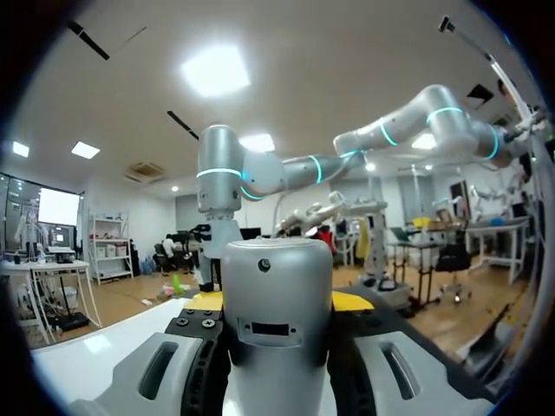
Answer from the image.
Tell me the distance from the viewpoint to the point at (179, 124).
Approx. 218.0 cm
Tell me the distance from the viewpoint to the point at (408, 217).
Approx. 425.2 cm
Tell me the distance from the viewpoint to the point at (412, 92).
Approx. 160.9 cm
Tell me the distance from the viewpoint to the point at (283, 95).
Approx. 200.1 cm
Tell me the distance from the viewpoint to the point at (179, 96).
Approx. 165.6 cm
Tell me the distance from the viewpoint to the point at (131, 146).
Approx. 228.6 cm
